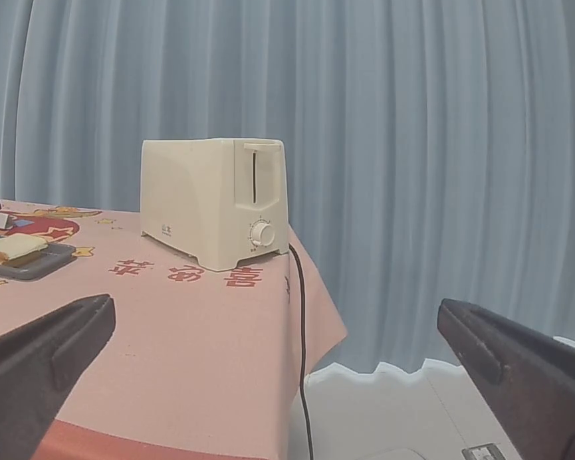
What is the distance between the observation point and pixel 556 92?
1.113m

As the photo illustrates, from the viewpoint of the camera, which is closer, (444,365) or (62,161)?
(62,161)

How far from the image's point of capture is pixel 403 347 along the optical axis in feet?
4.530

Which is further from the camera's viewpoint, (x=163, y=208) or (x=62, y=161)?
(x=62, y=161)

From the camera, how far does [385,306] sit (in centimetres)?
134.1

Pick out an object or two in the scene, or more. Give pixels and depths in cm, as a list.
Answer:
- toaster (214, 201): 41.1 cm
- bread (16, 247): 37.0 cm

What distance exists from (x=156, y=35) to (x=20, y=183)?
0.827 metres

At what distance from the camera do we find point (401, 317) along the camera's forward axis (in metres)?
1.348

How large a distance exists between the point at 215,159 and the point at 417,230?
1.033 metres

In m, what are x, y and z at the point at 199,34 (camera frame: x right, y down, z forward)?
(-0.322, -0.693, 1.088)

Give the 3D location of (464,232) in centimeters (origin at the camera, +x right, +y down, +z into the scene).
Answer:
(67.1, 3.6, 126.5)

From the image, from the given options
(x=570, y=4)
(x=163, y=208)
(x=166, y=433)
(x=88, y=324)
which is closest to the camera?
(x=88, y=324)

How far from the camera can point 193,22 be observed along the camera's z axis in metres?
1.080

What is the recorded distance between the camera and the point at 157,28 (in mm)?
1072

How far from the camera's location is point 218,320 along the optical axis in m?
0.314

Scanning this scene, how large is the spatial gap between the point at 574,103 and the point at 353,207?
1.033 meters

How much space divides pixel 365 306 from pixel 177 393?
1.183 meters

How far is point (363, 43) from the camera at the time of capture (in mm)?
1099
